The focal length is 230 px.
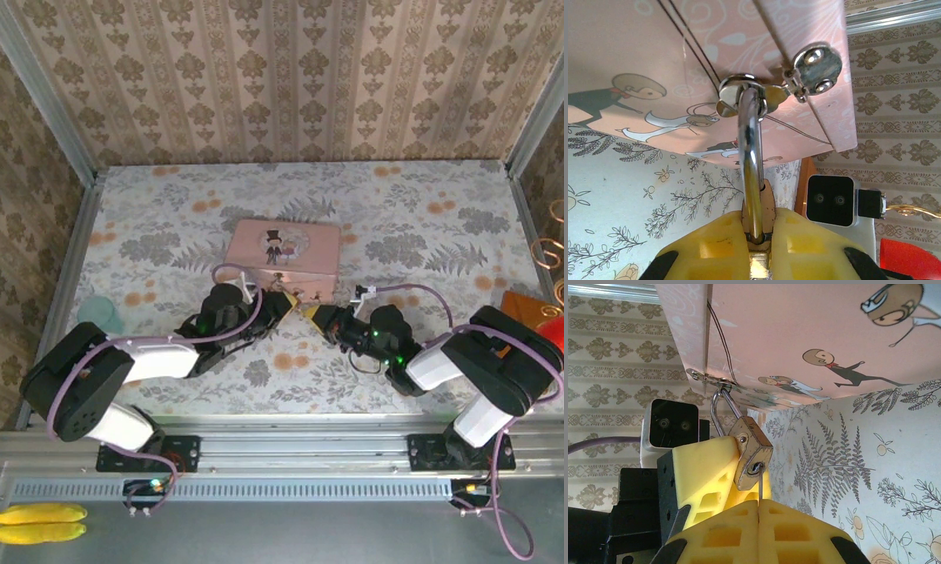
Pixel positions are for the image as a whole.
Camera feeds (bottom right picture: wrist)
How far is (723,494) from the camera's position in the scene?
0.397 feet

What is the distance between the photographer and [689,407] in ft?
0.667

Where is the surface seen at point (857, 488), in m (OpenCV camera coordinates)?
(0.083, 0.052, 0.188)

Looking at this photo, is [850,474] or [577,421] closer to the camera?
[850,474]

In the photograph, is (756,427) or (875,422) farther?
(875,422)

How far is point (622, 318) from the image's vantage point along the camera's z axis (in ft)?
2.305

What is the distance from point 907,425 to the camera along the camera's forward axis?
141 millimetres

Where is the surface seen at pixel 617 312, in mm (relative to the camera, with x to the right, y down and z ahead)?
(-417, -338, 701)

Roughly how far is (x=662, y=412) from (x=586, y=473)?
2.003ft

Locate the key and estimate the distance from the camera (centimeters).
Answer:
(760,485), 12.1 centimeters

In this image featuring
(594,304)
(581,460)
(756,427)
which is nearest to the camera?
(756,427)

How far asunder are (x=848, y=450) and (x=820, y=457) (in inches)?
2.01

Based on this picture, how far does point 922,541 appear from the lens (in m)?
0.131

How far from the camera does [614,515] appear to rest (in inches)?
5.61

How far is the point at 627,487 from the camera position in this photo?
0.499 feet

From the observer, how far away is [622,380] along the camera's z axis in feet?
2.245

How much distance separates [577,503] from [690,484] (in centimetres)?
70.2

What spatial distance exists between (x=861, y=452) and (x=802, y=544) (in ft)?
0.465
